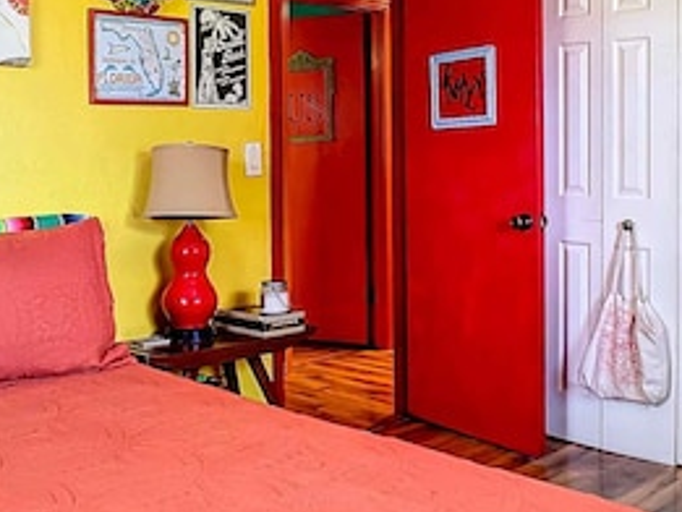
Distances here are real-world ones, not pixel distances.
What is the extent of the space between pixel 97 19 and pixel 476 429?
2.17 metres

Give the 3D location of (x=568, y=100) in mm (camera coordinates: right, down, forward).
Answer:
(933, -640, 3563)

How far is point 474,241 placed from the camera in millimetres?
3644

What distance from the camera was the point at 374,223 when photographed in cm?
553

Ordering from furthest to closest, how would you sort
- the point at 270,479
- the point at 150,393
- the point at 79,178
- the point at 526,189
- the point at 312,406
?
the point at 312,406
the point at 526,189
the point at 79,178
the point at 150,393
the point at 270,479

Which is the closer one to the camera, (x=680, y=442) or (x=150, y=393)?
(x=150, y=393)

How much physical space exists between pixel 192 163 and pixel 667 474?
6.75 feet

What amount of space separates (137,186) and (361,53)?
2826 millimetres

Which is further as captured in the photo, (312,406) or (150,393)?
(312,406)

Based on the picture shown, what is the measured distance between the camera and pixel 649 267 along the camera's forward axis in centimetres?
338

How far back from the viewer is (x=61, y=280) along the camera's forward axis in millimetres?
2306

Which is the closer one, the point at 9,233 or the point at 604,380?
the point at 9,233

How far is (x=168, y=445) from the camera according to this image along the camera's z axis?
5.66 ft

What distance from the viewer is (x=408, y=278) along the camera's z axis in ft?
13.1

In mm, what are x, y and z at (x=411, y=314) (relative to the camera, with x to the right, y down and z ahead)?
(318, 253, 3985)

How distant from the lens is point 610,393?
3.49 metres

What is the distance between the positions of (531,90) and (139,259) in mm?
1571

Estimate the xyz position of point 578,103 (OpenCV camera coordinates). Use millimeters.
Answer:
(967, -624, 3532)

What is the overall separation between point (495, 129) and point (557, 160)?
0.34 metres

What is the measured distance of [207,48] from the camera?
10.3 ft

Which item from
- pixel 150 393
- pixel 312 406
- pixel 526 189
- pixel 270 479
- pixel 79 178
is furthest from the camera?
pixel 312 406

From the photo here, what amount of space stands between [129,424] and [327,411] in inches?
94.3

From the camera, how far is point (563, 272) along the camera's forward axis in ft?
12.0
